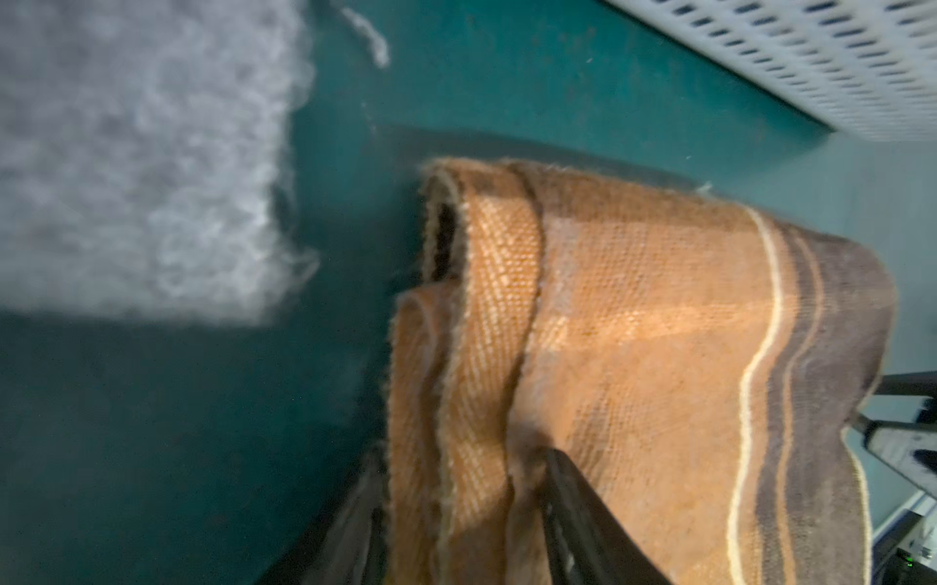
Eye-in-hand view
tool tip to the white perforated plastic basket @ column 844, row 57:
7.4 inches.
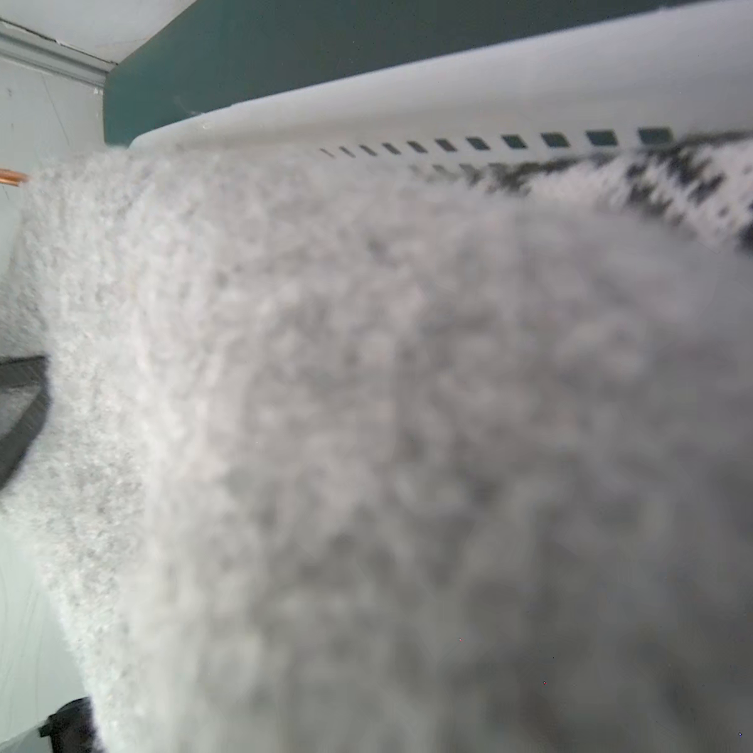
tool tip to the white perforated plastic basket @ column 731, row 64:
4.9 inches.
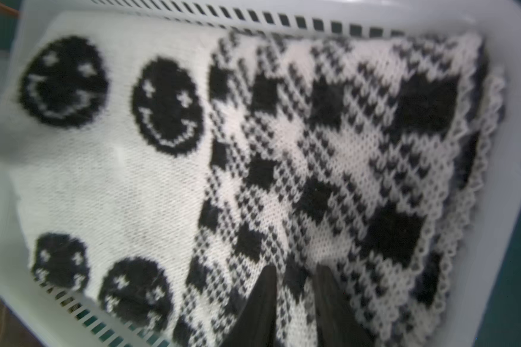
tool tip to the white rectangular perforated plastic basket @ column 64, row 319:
7.9 inches.
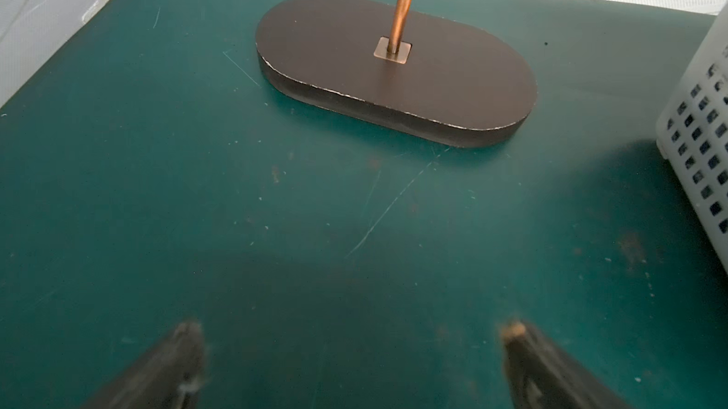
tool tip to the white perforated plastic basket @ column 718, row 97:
9.2 inches.
